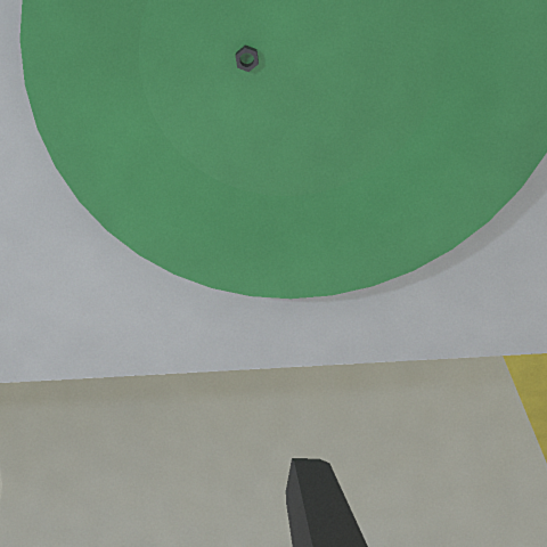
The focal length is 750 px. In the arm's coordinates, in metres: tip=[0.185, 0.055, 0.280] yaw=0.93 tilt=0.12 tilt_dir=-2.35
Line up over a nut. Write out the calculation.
Nut: pixel (244, 65)
Going straight down, the gripper lands at: (227, 28)
Gap right in the image ≈ 0.009 m
Gap up in the image ≈ -0.016 m
Image right, in the arm's axes = (cos(yaw), sin(yaw)) = (cos(0.93), sin(0.93)) = (0.598, 0.802)
Image up, in the arm's axes = (-sin(yaw), cos(yaw)) = (-0.802, 0.598)
Move = gap right * image right + gap up * image up = 0.009 * (0.598, 0.802) + (-0.016) * (-0.802, 0.598) = (0.018, -0.002) m
Goal = tip + move = (0.185, 0.055) + (0.018, -0.002) = (0.203, 0.053) m
Distance to move = sqrt(0.018^2 + (-0.002)^2) = 0.018 m
Lined up before moving (within 0.02 m)? 0.018 < 0.02, so yes
